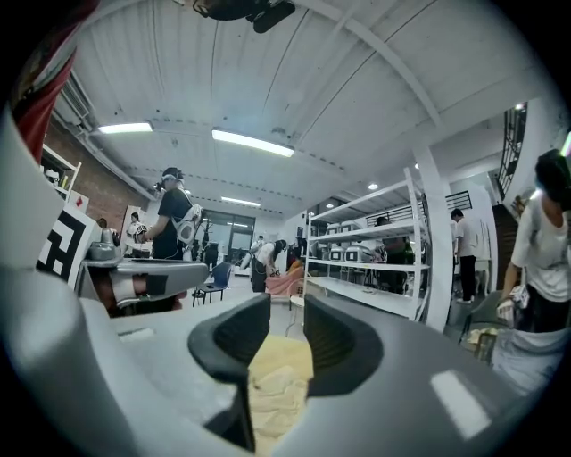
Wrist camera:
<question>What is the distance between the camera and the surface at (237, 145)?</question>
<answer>Approximately 2275 mm.</answer>
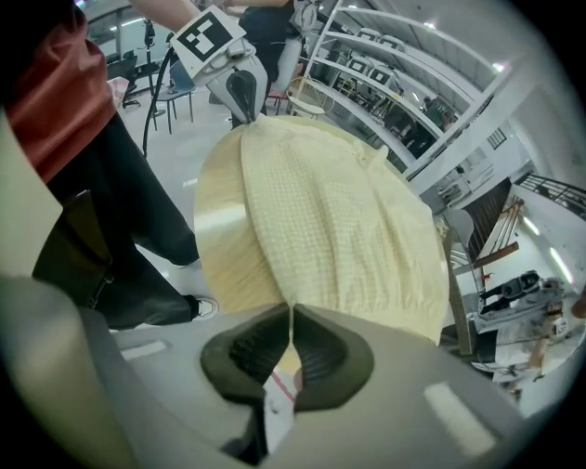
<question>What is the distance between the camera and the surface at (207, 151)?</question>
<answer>Approximately 1206 mm.</answer>
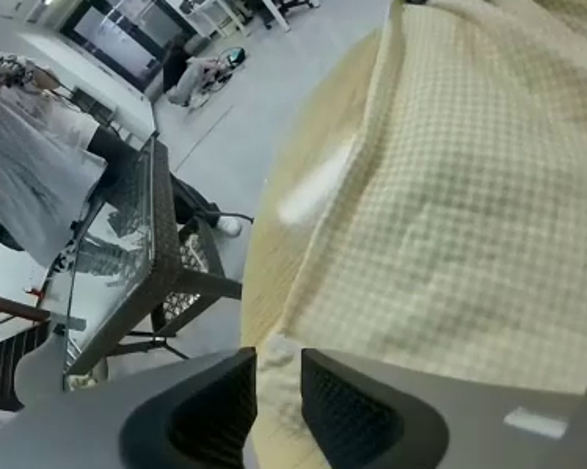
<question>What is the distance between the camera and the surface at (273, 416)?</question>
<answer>Approximately 137 mm.</answer>
